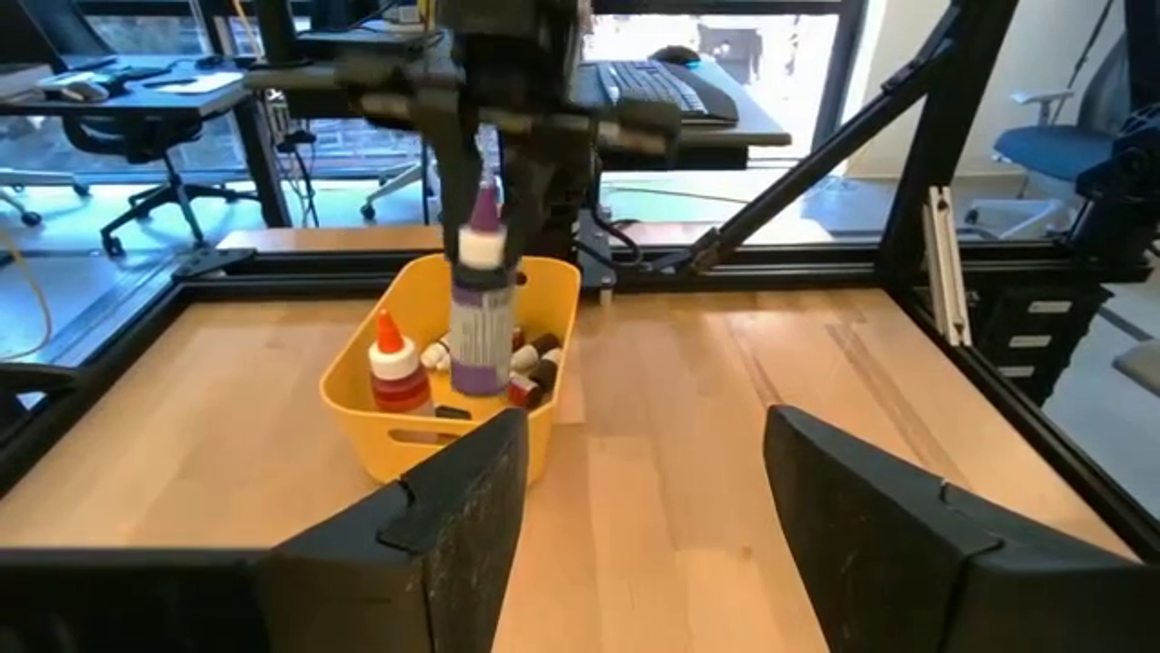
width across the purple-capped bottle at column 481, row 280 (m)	0.033
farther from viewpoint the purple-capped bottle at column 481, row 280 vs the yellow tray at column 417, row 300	yellow tray
